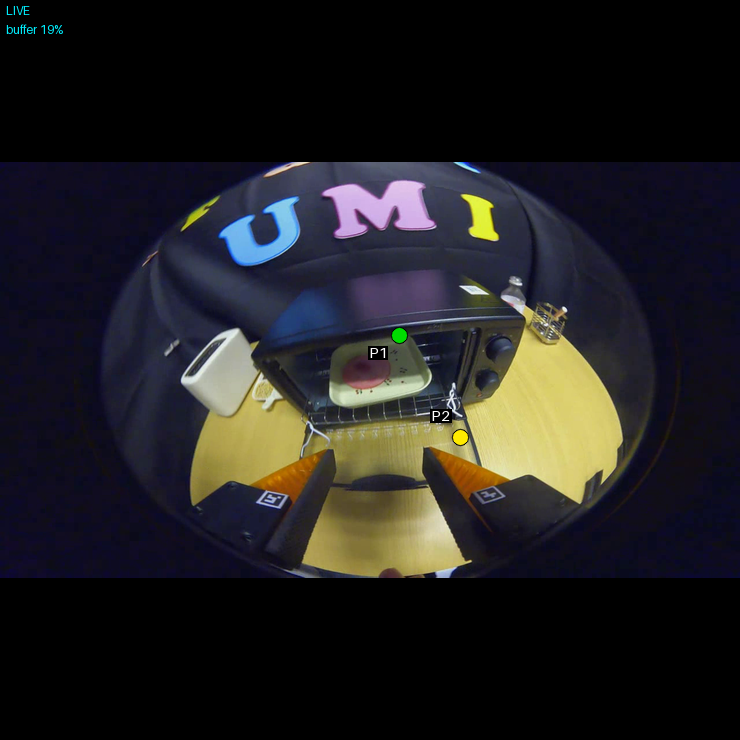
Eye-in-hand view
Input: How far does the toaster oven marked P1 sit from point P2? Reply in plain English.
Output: Measured point to point, point P2 and the toaster oven marked P1 are 20.5 centimetres apart.
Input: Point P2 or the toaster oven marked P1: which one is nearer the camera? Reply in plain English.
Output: Of point P2 and the toaster oven marked P1, the lower depth value goes to the toaster oven marked P1.
